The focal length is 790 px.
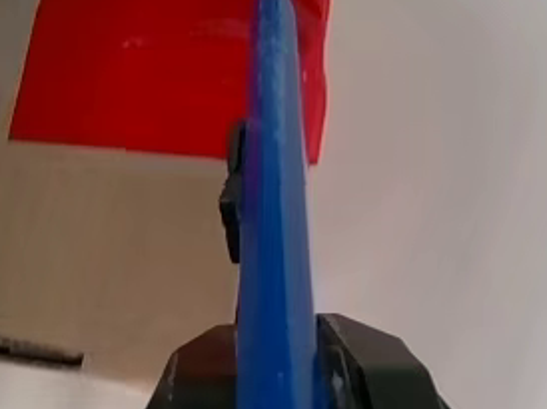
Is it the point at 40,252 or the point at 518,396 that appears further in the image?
the point at 518,396

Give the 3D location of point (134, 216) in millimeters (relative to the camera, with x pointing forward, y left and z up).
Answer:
(154, 27, -3)

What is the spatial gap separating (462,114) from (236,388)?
0.541 feet

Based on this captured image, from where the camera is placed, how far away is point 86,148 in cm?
15.6

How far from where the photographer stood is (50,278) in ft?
0.496

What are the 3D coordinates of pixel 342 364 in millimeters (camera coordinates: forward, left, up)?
(73, -6, -15)

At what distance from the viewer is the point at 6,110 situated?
15.7 cm

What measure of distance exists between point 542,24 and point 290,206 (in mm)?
165

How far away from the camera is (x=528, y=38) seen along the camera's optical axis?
8.67 inches

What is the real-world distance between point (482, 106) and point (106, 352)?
4.92 inches

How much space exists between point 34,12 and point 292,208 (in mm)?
101

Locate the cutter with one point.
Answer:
(274,220)

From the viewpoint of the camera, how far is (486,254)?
8.46 inches

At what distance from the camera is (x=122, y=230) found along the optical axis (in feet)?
0.504

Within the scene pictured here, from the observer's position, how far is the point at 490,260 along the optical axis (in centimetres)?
21.5

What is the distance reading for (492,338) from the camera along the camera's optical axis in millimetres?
213

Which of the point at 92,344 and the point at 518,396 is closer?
the point at 92,344
